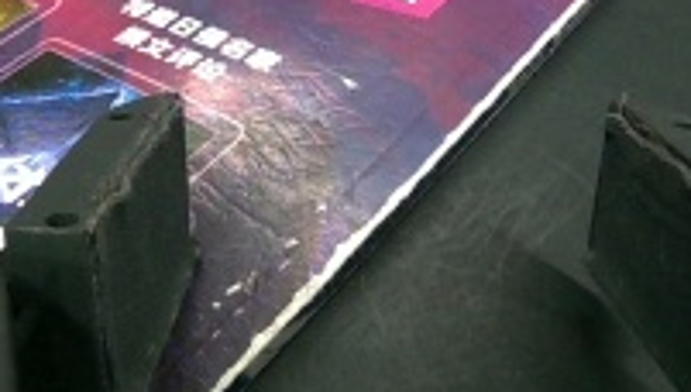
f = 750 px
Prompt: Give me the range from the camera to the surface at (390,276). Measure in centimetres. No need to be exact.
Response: 11

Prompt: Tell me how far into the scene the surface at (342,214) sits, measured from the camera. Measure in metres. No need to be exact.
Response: 0.11

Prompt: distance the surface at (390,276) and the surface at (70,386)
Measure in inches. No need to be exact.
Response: 2

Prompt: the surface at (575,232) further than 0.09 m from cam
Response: Yes

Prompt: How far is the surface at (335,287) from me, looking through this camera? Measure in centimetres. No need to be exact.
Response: 11

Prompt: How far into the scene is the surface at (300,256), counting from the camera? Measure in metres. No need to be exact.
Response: 0.11

